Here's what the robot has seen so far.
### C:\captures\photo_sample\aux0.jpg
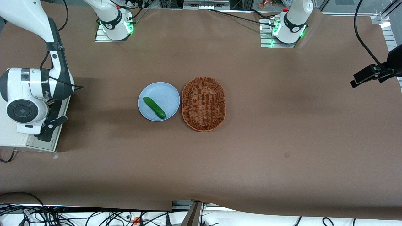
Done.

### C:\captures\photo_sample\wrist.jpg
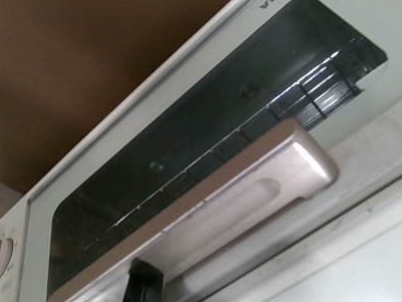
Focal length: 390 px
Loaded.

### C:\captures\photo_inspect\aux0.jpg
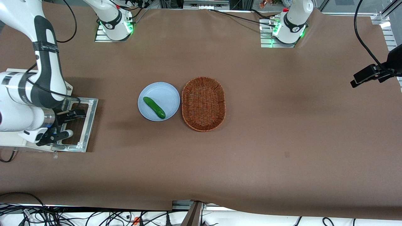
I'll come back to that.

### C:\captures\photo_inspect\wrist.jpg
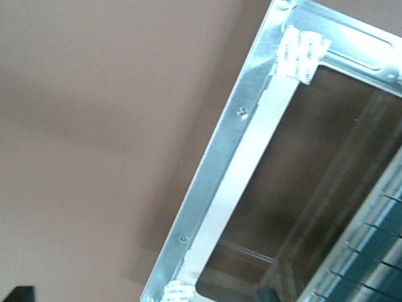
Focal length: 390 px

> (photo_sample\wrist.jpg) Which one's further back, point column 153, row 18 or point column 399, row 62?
Point column 153, row 18 is deeper.
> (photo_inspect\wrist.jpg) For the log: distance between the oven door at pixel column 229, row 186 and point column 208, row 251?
It's about 65 millimetres.
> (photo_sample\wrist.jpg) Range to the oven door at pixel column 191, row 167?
Estimated at 277 millimetres.
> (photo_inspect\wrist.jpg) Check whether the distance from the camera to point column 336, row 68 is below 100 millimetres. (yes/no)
no
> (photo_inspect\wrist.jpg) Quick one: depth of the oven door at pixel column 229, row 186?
The oven door at pixel column 229, row 186 sits about 308 millimetres away.
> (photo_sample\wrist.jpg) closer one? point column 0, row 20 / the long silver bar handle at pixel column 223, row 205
The closer one is the long silver bar handle at pixel column 223, row 205.
